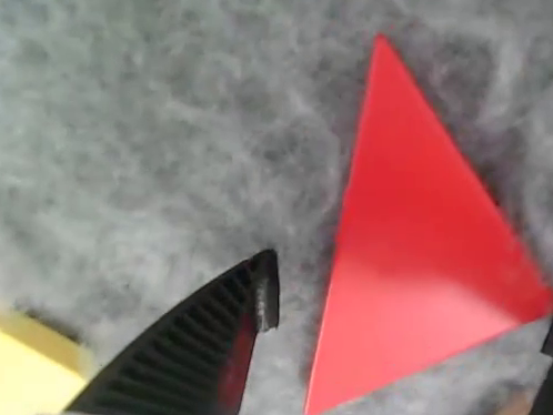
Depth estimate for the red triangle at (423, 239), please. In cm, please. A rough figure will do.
About 11 cm.
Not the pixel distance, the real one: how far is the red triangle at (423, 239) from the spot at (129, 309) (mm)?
About 81 mm.
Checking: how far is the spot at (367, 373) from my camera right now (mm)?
About 125 mm.
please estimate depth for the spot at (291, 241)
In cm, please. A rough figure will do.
About 12 cm.
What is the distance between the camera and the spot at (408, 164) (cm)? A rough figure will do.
About 10 cm.
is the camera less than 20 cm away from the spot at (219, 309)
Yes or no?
Yes.
